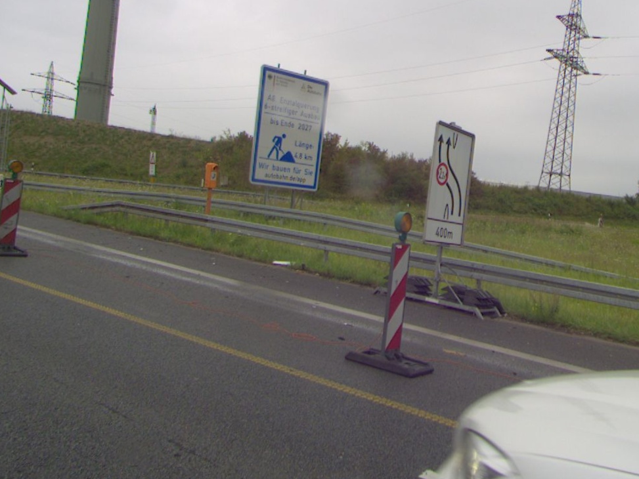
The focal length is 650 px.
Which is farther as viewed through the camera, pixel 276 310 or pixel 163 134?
pixel 163 134

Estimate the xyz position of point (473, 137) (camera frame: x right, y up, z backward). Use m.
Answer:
(2.79, 1.78, -11.42)

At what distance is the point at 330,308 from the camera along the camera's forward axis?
939cm

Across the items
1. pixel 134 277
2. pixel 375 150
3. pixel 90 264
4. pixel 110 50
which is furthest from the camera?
pixel 110 50

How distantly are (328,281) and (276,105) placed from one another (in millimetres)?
12774

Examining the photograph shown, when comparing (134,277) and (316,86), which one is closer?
(134,277)

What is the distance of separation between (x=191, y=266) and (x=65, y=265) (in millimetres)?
2180

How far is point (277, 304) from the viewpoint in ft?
30.8

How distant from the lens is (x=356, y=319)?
28.9ft

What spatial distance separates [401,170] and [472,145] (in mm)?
53855

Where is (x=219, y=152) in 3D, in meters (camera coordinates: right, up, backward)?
(-9.61, 8.35, -66.86)

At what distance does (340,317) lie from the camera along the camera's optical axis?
29.1 feet

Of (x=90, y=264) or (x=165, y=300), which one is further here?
(x=90, y=264)

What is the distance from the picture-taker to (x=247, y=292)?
1022cm

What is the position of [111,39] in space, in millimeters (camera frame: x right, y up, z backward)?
(-24666, 23541, -83341)

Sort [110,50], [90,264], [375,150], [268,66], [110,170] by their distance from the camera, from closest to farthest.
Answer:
1. [90,264]
2. [268,66]
3. [110,170]
4. [375,150]
5. [110,50]

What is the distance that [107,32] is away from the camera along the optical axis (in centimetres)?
8291

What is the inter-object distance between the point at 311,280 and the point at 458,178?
3.71 meters

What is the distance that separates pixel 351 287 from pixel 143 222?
8905 millimetres

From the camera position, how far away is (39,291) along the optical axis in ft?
27.6

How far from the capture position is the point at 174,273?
11.6 metres

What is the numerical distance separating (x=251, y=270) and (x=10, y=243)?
4033 mm

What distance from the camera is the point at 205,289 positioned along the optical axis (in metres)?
10.1
